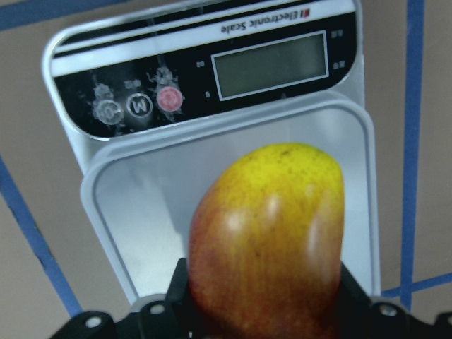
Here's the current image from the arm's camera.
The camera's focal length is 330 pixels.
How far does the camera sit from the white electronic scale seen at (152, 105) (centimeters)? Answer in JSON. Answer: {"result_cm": 16.1}
